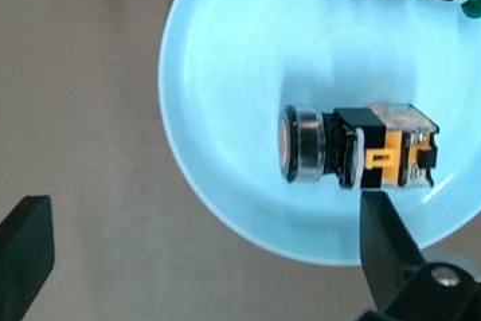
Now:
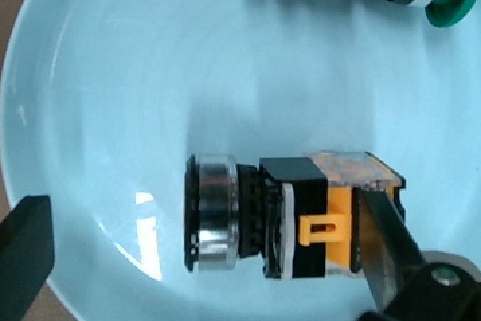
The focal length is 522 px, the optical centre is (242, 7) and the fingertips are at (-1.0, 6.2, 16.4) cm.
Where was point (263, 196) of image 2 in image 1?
[341, 136]
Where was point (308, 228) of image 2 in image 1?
[371, 158]
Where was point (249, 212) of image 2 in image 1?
[331, 146]
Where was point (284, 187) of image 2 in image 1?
[356, 130]
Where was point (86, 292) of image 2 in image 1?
[214, 194]
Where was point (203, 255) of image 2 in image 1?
[300, 173]
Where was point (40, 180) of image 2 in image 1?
[181, 119]
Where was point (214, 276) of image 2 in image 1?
[303, 186]
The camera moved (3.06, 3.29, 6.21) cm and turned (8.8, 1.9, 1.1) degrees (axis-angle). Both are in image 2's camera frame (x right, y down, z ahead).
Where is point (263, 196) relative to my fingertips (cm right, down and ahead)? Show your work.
In image 1: (341, 136)
Lens distortion: small
Corrected for the turn = (341, 136) rotated by (-8.8, -1.9, -1.1) degrees = (331, 222)
Shift in x = 331 − 263 = 68 px
Pixels from centre = 331 − 242 = 89 px
Depth = (focal length × move right − pixels from centre × move ahead) ÷ shift = (522 × 3.06 − 89 × 6.21) ÷ 68 = (1597.32 − 552.69) ÷ 68 = 1044.63 ÷ 68 = 15.4 cm
Right of the camera = (x − centre x) × depth ÷ focal length = (263 − 242) × 15.4 ÷ 522 = 0.6 cm
Down from the camera = (y − centre y) × depth ÷ focal length = (196 − 7) × 15.4 ÷ 522 = 5.6 cm
From the fingertips = (right, down, depth) − fingertips = (0.6, 5.6, 15.4) − (-1.0, 6.2, 16.4) = (1.6, -0.6, -1.0) cm
Between the fingers? yes
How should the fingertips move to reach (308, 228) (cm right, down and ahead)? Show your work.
In image 1: (371, 158)
Lens distortion: small
Corrected for the turn = (371, 158) rotated by (-8.8, -1.9, -1.1) degrees = (364, 245)
Shift in x = 364 − 308 = 56 px
Pixels from centre = 364 − 242 = 122 px
Depth = (focal length × move right − pixels from centre × move ahead) ÷ shift = (522 × 3.06 − 122 × 6.21) ÷ 56 = (1597.32 − 757.62) ÷ 56 = 839.7 ÷ 56 = 15.0 cm
Right of the camera = (x − centre x) × depth ÷ focal length = (308 − 242) × 15.0 ÷ 522 = 1.9 cm
Down from the camera = (y − centre y) × depth ÷ focal length = (228 − 7) × 15.0 ÷ 522 = 6.4 cm
From the fingertips = (right, down, depth) − fingertips = (1.9, 6.4, 15.0) − (-1.0, 6.2, 16.4) = (2.9, 0.2, -1.4) cm
Between the fingers? maybe
